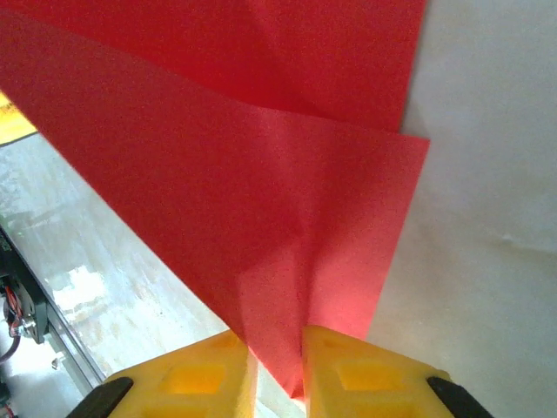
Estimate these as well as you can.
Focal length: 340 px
What distance is point <467, 99> from the camera at? In metres, please.
Answer:
0.068
What's the range from the camera to point <306, 233>? In metres, please.
Answer:
0.089
Point <15, 192> or point <527, 99>: which one is nearer the camera?
Answer:
point <527, 99>
How far off is point <533, 272> from whoever took this picture? In metres, please.
Answer:
0.068
Depth reading at point <316, 164>? In metres, please.
Answer:
0.084
Less than 0.096 metres from the camera: is that where point <371, 43> is? Write 1 for yes and 0 for no.
Answer:
1
Please compute the straight-line distance between point <527, 99> and point <316, 164>. In metres, please.
Answer:
0.043
